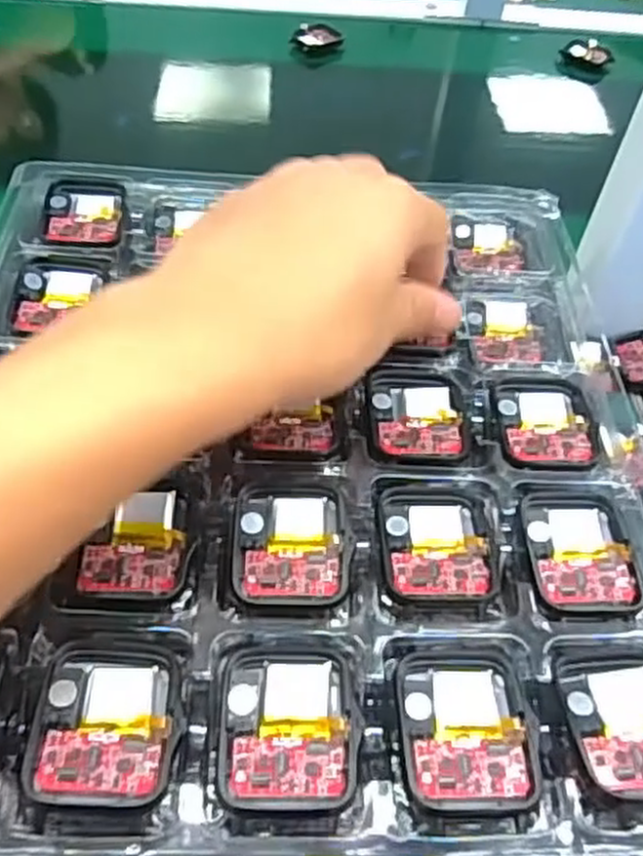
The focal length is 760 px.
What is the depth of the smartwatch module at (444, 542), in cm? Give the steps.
Endpoints: (431, 493), (431, 612)
Actual span: about 3.9 cm
Span in pixels = 612 - 493 = 119 px
Depth = focal length * actual span / span in pixels = 760 * 3.9 / 119 = 24.9 cm
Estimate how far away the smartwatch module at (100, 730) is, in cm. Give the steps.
Endpoints: (94, 651), (94, 807)
Actual span: about 4.2 cm
Span in pixels = 807 - 651 = 156 px
Depth = focal length * actual span / span in pixels = 760 * 4.2 / 156 = 20.5 cm
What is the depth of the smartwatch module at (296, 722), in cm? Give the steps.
Endpoints: (287, 651), (287, 813)
Actual span: about 4.4 cm
Span in pixels = 813 - 651 = 162 px
Depth = focal length * actual span / span in pixels = 760 * 4.4 / 162 = 20.6 cm
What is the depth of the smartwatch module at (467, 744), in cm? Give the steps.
Endpoints: (467, 659), (467, 814)
Actual span: about 4.3 cm
Span in pixels = 814 - 659 = 155 px
Depth = focal length * actual span / span in pixels = 760 * 4.3 / 155 = 21.1 cm
